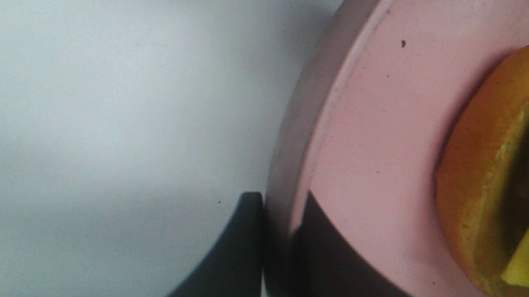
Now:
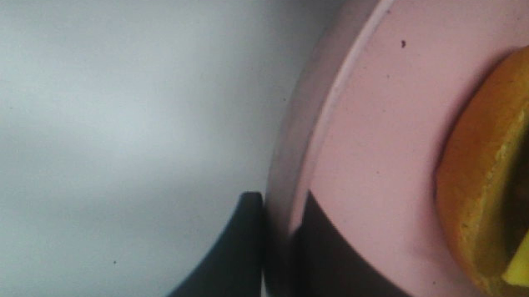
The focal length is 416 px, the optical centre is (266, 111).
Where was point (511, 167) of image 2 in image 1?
moved
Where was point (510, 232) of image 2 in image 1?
moved
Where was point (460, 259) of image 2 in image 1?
moved
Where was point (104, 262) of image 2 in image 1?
[217, 197]
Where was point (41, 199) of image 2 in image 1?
[178, 140]
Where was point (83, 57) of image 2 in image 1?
[215, 28]
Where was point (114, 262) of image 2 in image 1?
[223, 198]
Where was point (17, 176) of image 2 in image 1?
[164, 119]
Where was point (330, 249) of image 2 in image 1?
on the gripper
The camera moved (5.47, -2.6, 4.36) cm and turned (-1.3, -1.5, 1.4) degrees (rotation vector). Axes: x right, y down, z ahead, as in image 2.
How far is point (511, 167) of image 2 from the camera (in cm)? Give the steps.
Same point in image 1: it moved, so can't triangulate
Depth by eye ~ 13.6 cm
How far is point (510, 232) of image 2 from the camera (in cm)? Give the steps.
Same point in image 1: it moved, so can't triangulate
Depth by eye ~ 14.4 cm
